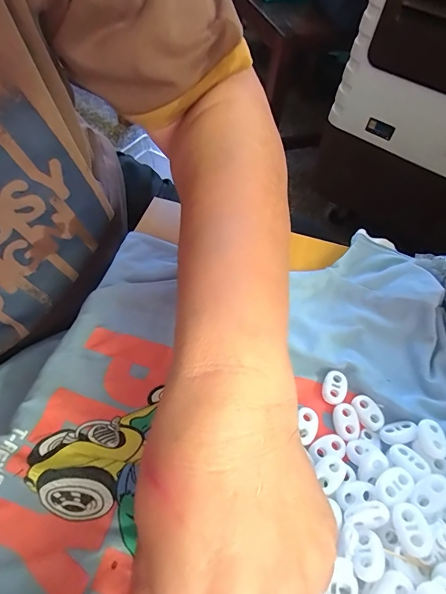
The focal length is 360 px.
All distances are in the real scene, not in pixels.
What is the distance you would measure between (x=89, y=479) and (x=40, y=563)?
0.040 m

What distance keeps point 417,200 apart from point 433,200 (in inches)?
1.32

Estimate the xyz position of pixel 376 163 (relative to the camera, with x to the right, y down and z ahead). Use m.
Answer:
(0.353, -0.306, 0.824)

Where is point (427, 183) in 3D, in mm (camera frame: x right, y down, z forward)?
(443, -246, 777)

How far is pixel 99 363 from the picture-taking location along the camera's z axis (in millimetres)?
234

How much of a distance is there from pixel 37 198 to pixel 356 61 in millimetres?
759

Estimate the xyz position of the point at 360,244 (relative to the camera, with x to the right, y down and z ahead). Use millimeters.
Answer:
(117, -45, 304)

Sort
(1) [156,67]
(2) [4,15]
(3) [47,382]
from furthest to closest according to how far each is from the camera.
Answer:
1. (3) [47,382]
2. (1) [156,67]
3. (2) [4,15]

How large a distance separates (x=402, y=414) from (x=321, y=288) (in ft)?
0.343

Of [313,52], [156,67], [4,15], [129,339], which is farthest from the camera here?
[313,52]

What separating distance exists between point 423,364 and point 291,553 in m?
0.170

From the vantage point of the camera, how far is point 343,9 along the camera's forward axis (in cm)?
98.2

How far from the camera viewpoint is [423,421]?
0.699ft

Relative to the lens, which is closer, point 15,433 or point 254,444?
point 254,444

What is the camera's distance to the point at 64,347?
23.7cm

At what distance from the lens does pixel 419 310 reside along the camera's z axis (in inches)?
10.05

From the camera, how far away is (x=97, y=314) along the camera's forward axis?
253 mm

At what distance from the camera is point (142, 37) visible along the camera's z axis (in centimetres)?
19.0

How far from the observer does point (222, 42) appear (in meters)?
0.211

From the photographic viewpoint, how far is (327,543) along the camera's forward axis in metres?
0.136

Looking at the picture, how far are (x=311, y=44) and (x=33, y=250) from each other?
1.226 metres

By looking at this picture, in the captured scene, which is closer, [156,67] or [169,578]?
[169,578]

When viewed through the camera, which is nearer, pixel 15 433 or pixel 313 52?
pixel 15 433
